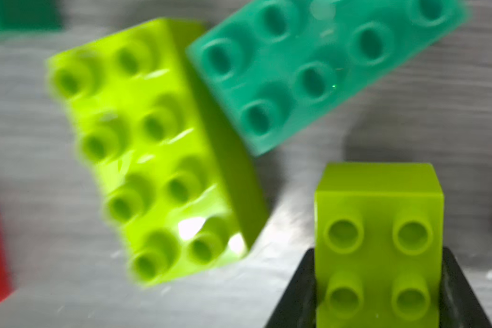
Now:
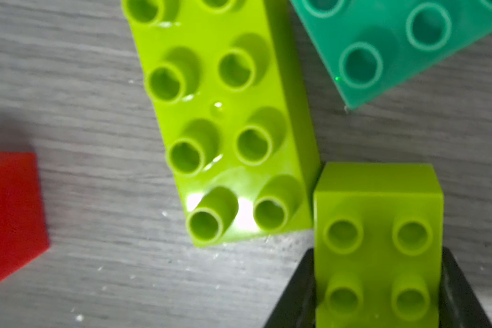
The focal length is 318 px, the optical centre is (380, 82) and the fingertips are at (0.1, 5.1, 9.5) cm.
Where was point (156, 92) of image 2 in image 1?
[87, 155]
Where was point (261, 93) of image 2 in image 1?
[183, 144]
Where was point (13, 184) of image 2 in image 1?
out of view
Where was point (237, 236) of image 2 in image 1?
[178, 273]
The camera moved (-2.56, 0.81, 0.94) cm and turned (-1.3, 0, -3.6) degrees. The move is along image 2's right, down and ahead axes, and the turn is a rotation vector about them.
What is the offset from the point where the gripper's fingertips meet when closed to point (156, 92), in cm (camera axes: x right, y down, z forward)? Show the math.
Same point in image 1: (87, 155)
Lens distortion: small
Corrected for the turn = (87, 155) rotated by (1.3, 0, 3.6) degrees = (84, 129)
Disparity in x = 84 - 156 = -72 px
Pixels from centre = 84 - 380 = -296 px
Depth = (focal length * move right - pixels from centre * move ahead) / disparity = (318 * (-2.56) - (-296) * 0.94) / (-72) = (-814.08 - (-278.24)) / (-72) = -535.84 / (-72) = 7.4 cm
Right of the camera = (x - centre x) * depth / focal length = (156 - 380) * 7.4 / 318 = -5.2 cm
Down from the camera = (y - centre y) * depth / focal length = (92 - 82) * 7.4 / 318 = 0.2 cm
Offset = (right, down, depth) - fingertips = (-5.2, 0.2, 7.4) - (0.1, 5.1, 9.5) = (-5.3, -4.9, -2.1) cm
If I closed now, would that point be between the fingertips? no
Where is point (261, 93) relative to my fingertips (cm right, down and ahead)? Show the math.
Same point in image 1: (183, 144)
Lens distortion: small
Corrected for the turn = (183, 144) rotated by (1.3, 0, 3.6) degrees = (180, 124)
Disparity in x = 180 - 261 = -81 px
Pixels from centre = 180 - 380 = -200 px
Depth = (focal length * move right - pixels from centre * move ahead) / disparity = (318 * (-2.56) - (-200) * 0.94) / (-81) = (-814.08 - (-188)) / (-81) = -626.08 / (-81) = 7.7 cm
Right of the camera = (x - centre x) * depth / focal length = (261 - 380) * 7.7 / 318 = -2.9 cm
Down from the camera = (y - centre y) * depth / focal length = (93 - 82) * 7.7 / 318 = 0.3 cm
Offset = (right, down, depth) - fingertips = (-2.9, 0.3, 7.7) - (0.1, 5.1, 9.5) = (-3.0, -4.8, -1.8) cm
If I closed now, would that point be between the fingertips? no
